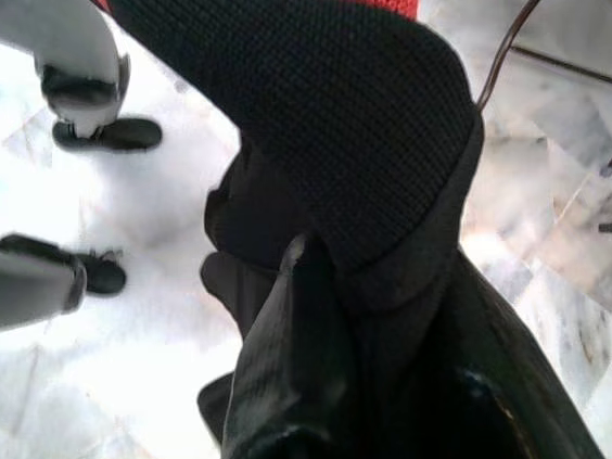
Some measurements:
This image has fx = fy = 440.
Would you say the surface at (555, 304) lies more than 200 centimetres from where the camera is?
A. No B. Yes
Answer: A
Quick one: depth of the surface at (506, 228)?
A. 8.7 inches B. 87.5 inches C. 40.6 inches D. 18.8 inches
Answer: C
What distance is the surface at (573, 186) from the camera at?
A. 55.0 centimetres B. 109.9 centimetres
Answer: B
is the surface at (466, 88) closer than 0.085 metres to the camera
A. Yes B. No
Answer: A
